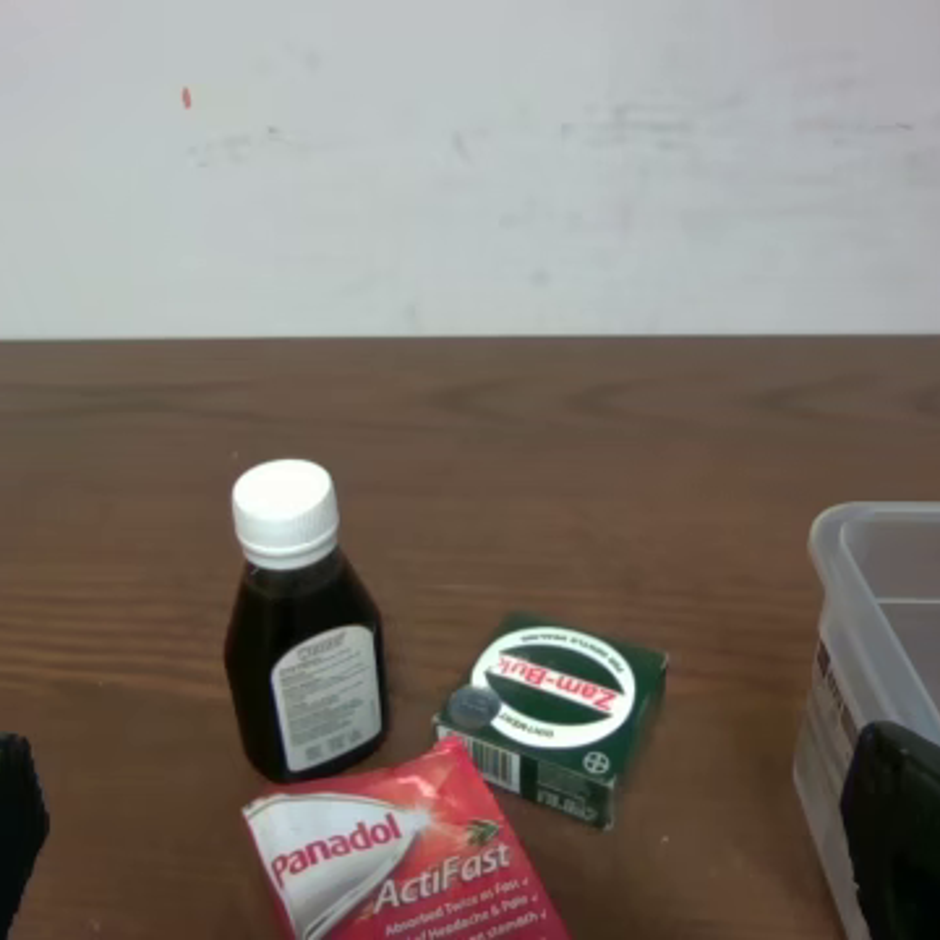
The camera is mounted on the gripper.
quick one: does the bottle move right or left to get to the green Zam-Buk box @ (552,706)?
A. right B. left
=> A
Determine whether the white cap @ (285,492) lies to the left or right of the gripper fingers in image coordinates.
A. right B. left
=> B
Taking the green Zam-Buk box @ (552,706) as the fixed target, in which direction, right or left, must the packet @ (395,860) travel within the frame?
A. right B. left
=> A
Down or up in the picture: which way must the bottle go to end up at the white cap @ (285,492)?
A. up B. down
=> A
Is the white cap @ (285,492) down or up from the packet as it appears in the image?
A. up B. down
=> A
which way does the green Zam-Buk box @ (552,706) move in the image to get to the white cap @ (285,492), up or down?
A. up B. down
=> A
